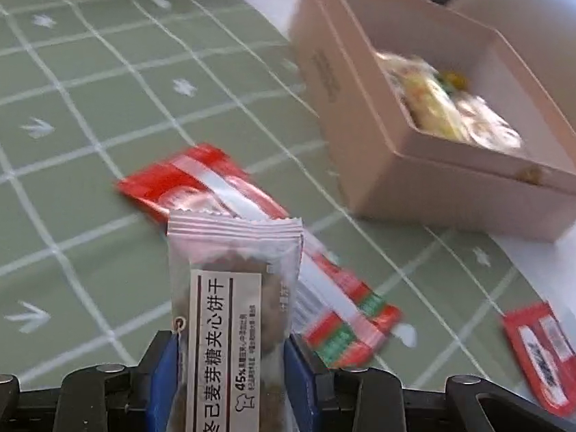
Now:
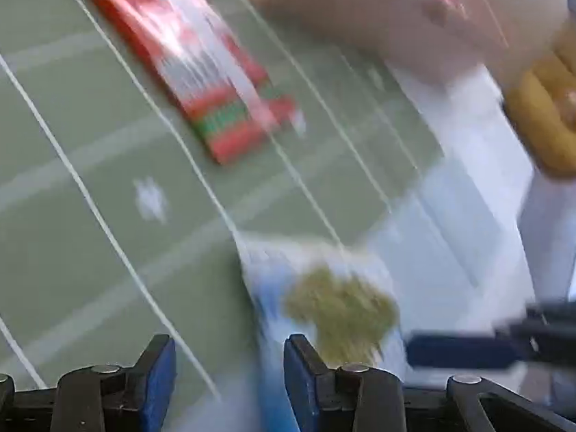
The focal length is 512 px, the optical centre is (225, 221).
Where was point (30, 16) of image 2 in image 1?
[129, 275]
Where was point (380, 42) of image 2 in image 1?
[481, 217]
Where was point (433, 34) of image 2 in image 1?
[532, 196]
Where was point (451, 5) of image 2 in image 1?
[545, 162]
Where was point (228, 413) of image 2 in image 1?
out of view
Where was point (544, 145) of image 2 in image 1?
out of view
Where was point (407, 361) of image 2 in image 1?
out of view
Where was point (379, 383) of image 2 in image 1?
on the gripper
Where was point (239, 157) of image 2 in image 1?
hidden
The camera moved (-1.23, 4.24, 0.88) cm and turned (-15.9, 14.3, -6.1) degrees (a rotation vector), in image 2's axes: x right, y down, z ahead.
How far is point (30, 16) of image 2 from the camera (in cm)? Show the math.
Match in image 1: (129, 275)
Lens distortion: too large to triangulate
Depth ≈ 18.9 cm
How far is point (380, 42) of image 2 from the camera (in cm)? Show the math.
Match in image 1: (481, 217)
Lens distortion: too large to triangulate
Depth ≈ 31.4 cm
